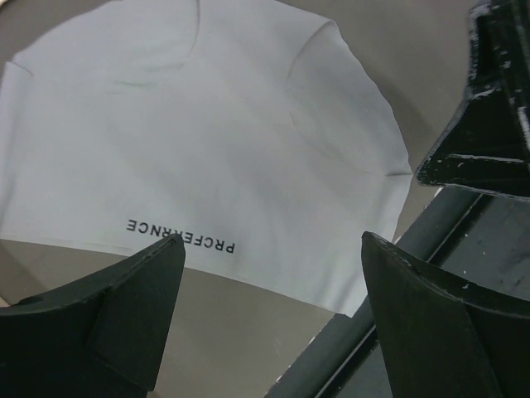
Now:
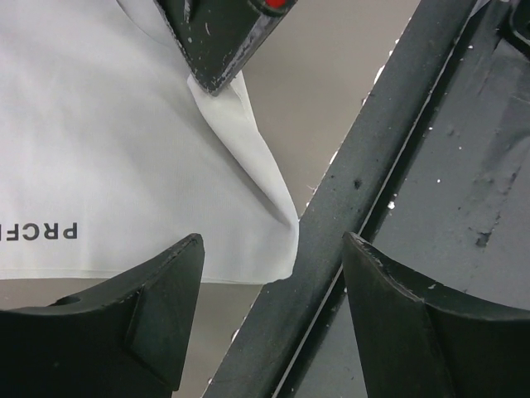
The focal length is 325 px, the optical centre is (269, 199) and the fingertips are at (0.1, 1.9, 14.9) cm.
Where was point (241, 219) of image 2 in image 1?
[333, 266]
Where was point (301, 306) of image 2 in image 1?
[352, 334]
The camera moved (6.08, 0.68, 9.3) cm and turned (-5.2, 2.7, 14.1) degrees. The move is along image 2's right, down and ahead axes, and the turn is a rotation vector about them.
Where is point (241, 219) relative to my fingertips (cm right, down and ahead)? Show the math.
Same point in image 1: (333, 266)
Lens distortion: small
Corrected for the turn = (333, 266) rotated by (5.2, -2.7, -14.1) degrees = (327, 220)
Disparity in x = 327 - 241 = 86 px
Pixels from centre = 327 - 269 = 58 px
Depth = (focal length · move right - pixels from centre · move ahead) / disparity = (325 · 6.08 - 58 · 9.3) / 86 = (1976 - 539.4) / 86 = 1436.6 / 86 = 16.7 cm
Right of the camera = (x - centre x) · depth / focal length = (241 - 269) · 16.7 / 325 = -1.4 cm
Down from the camera = (y - centre y) · depth / focal length = (219 - 199) · 16.7 / 325 = 1.0 cm
Offset = (right, down, depth) - fingertips = (-1.4, 1.0, 16.7) - (0.1, 1.9, 14.9) = (-1.5, -0.9, 1.8) cm
Between the fingers? no
